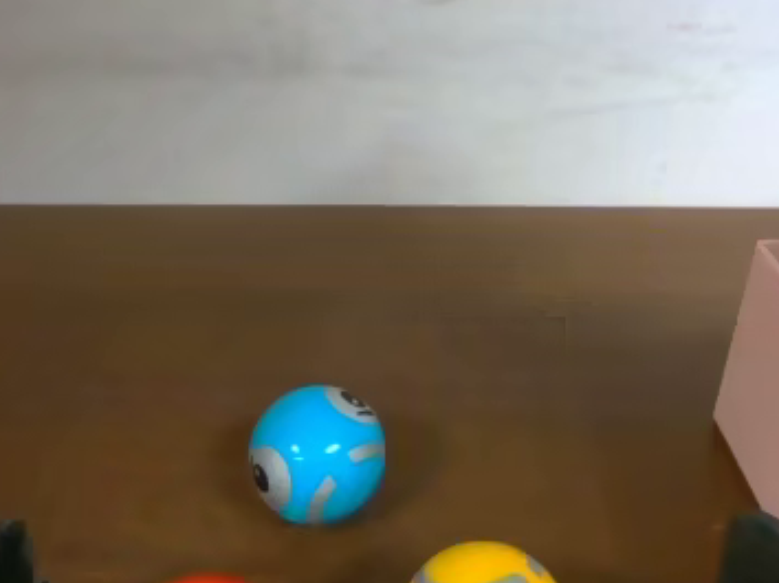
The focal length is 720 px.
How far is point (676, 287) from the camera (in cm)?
49.3
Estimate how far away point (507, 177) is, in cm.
61.3
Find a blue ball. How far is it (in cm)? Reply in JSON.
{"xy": [320, 438], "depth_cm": 29.4}
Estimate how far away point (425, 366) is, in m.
0.42
